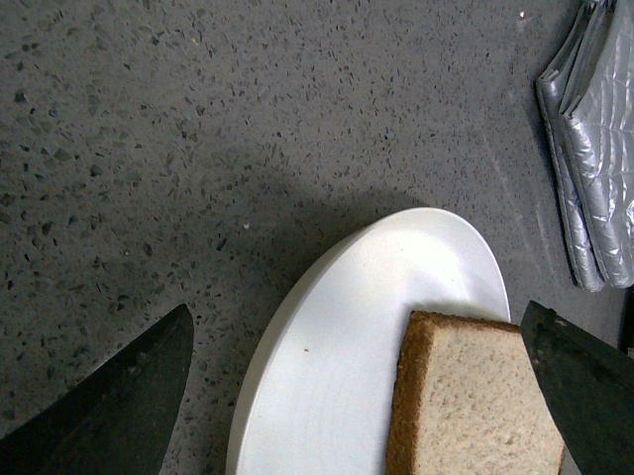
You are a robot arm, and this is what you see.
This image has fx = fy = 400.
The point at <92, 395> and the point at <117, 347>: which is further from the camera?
point at <117, 347>
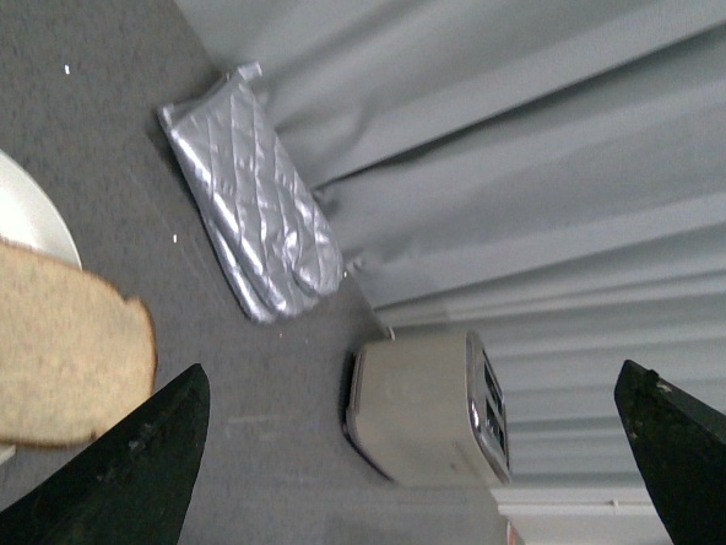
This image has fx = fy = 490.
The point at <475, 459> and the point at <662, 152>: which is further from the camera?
point at <475, 459>
